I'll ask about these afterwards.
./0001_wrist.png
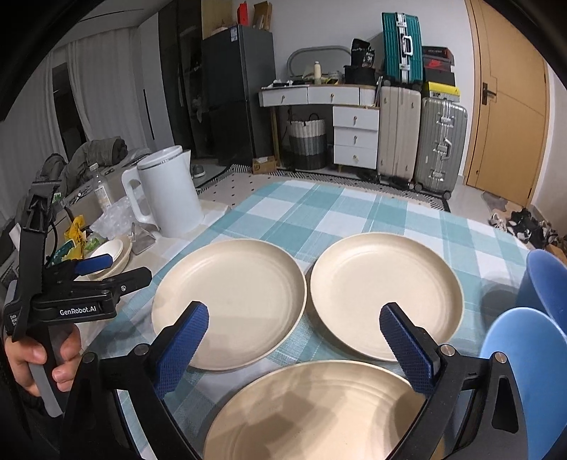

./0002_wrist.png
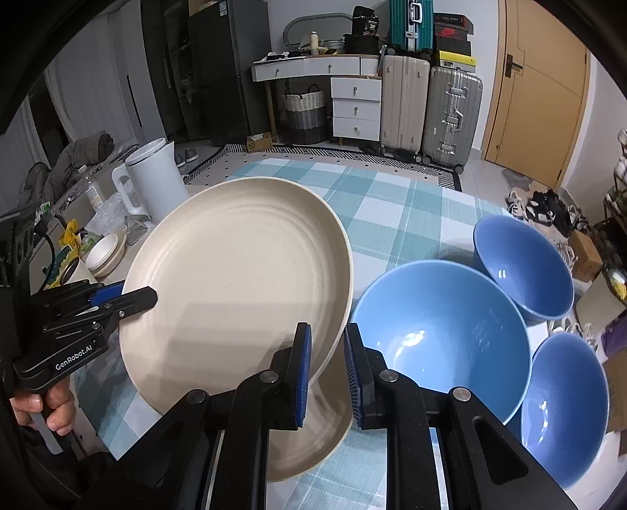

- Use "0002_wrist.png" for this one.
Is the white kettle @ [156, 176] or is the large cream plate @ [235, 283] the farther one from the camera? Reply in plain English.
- Of the white kettle @ [156, 176] and the large cream plate @ [235, 283], the more remote from the camera is the white kettle.
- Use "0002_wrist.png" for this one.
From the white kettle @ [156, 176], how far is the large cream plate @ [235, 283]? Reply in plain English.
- A string stretched from the white kettle @ [156, 176] to the large cream plate @ [235, 283] would measure 61.8 centimeters.
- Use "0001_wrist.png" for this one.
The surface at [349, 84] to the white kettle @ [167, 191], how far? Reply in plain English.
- The 3D distance between the surface at [349, 84] and the white kettle @ [167, 191] comes to 169.2 centimeters.
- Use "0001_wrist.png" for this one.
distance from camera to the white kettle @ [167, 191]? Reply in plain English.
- The distance from the camera to the white kettle @ [167, 191] comes out to 52.3 centimeters.
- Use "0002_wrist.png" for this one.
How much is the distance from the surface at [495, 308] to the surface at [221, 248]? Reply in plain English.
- The actual distance between the surface at [495, 308] and the surface at [221, 248] is close to 28.1 centimeters.
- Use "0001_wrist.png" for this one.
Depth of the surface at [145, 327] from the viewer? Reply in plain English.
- The distance from the camera to the surface at [145, 327] comes out to 25.1 centimeters.
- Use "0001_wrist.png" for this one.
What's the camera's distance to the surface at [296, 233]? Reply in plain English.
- Relative to the camera, the surface at [296, 233] sits at a depth of 39.8 centimeters.
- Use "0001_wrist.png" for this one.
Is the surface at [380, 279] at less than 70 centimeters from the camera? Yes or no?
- yes
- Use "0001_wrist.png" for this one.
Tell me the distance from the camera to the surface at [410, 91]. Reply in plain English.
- The surface at [410, 91] appears at a camera distance of 115.0 centimeters.
